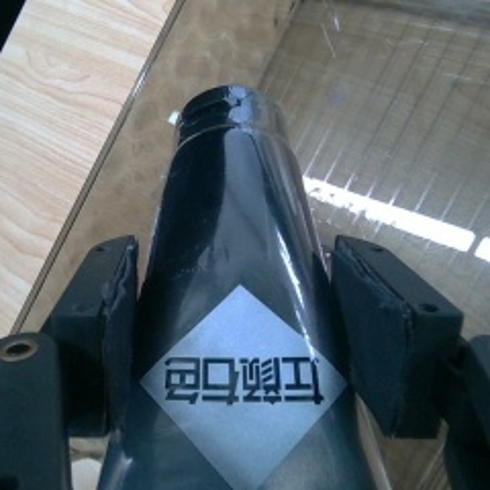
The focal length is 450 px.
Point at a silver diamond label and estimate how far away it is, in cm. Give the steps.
Location: (243, 384)
Edge pixels: (190, 333), (297, 440)
Size in the image = sqrt((297 - 190)**2 + (440 - 333)**2) = 151 px
Real size ~ 2.6 cm
Depth = focal length * real size / size in the image = 450 * 2.6 / 151 = 7.7 cm
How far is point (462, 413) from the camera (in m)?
0.069
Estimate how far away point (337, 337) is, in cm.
8.8
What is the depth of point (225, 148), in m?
0.115
